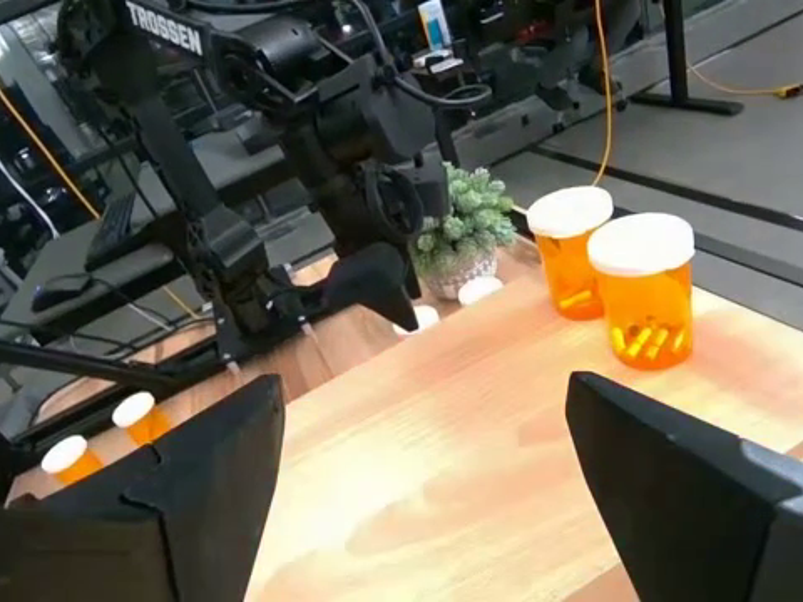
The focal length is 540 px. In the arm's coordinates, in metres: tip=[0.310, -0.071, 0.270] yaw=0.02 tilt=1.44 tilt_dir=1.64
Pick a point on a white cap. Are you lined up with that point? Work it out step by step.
White cap: pixel (641, 244)
Going straight down, the gripper lands: below the picture
Offset right in the picture ≈ 0.092 m
Offset up in the picture ≈ 0.144 m
Picture right, in the arm's axes = (cos(yaw), sin(yaw)) = (cos(0.02), sin(0.02)) = (1.000, 0.020)
Picture up, in the arm's axes = (-sin(yaw), cos(yaw)) = (-0.020, 1.000)
Move = offset right × picture right + offset up × picture up = 0.092 × (1.000, 0.020) + 0.144 × (-0.020, 1.000) = (0.089, 0.146) m
New position = tip + move = (0.310, -0.071) + (0.089, 0.146) = (0.399, 0.075) m
Length of the move = √(0.089² + 0.146²) = 0.171 m
Lined up (within 0.02 m)? 0.171 ≥ 0.02, so no
